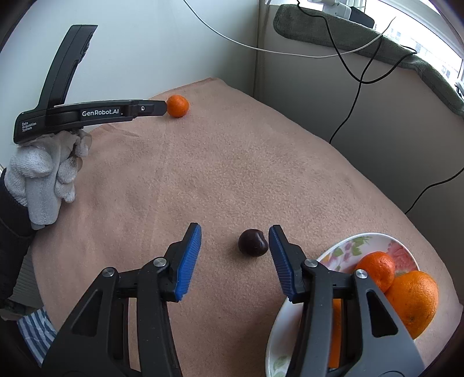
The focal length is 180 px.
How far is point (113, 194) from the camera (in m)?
0.177
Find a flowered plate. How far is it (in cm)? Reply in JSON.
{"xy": [342, 246], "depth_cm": 11.7}
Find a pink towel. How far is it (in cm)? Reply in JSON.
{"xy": [203, 179], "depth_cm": 19.2}
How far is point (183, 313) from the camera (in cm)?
11.3
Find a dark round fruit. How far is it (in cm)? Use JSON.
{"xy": [252, 242], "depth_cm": 13.6}
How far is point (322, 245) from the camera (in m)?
0.147
